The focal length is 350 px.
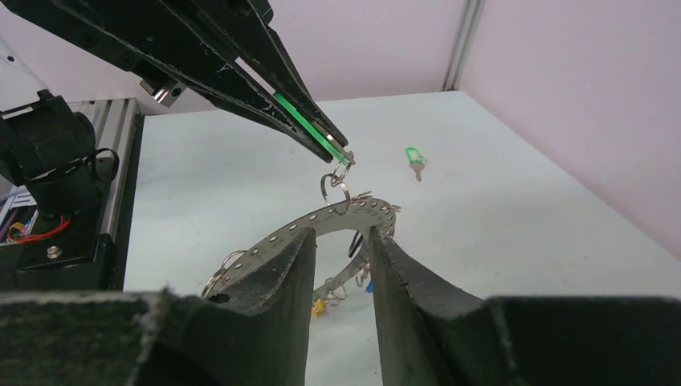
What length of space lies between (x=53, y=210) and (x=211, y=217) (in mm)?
180

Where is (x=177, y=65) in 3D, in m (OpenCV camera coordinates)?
(-0.062, -0.048, 0.128)

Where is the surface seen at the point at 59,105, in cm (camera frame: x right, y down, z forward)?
(-30.5, -9.5, 36.7)

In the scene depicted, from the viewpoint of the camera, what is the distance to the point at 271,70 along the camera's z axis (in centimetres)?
14.3

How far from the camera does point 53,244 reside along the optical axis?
394mm

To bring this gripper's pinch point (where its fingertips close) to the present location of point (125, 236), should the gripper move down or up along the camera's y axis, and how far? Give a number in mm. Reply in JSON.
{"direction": "down", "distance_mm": 36}

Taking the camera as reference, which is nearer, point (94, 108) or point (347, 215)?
point (347, 215)

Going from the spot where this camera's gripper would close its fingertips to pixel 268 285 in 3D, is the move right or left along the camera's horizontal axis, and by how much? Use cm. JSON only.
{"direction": "left", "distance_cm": 1.8}

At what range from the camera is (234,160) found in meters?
0.561

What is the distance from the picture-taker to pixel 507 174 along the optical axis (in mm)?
596

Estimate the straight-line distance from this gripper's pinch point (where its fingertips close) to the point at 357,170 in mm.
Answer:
423

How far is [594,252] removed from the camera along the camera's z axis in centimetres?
47.4

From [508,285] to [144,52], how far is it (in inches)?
17.20

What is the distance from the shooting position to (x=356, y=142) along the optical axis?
629mm

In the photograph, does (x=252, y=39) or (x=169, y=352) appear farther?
(x=252, y=39)

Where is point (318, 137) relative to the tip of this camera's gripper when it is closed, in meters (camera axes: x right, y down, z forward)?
(-0.011, -0.043, 0.009)

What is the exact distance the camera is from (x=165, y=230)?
1.442ft

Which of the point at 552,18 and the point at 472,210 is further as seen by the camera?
the point at 552,18

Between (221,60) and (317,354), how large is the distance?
0.965 ft

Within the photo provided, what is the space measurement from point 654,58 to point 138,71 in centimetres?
62.9

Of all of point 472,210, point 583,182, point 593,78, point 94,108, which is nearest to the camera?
point 472,210

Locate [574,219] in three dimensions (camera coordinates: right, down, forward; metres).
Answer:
(0.353, 0.037, 0.522)

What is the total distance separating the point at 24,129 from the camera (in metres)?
0.344

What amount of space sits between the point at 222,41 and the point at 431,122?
629 millimetres

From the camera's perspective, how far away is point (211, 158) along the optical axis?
558 millimetres

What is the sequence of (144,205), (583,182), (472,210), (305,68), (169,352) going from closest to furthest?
(169,352), (144,205), (472,210), (583,182), (305,68)

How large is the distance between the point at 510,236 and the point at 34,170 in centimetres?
57.8
